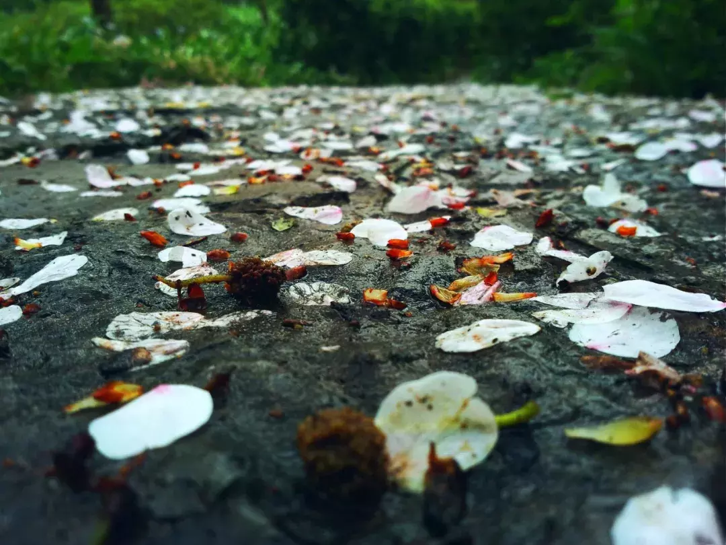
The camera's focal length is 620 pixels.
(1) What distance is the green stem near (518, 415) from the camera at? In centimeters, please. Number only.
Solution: 13.1
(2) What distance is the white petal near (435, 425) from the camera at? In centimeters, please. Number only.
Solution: 13.2
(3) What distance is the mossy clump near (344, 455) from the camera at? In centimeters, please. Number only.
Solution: 11.7
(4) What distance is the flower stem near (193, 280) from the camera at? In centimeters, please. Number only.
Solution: 18.0
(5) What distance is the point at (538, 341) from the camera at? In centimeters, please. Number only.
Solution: 16.2
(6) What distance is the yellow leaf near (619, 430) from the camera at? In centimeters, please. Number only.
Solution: 12.9
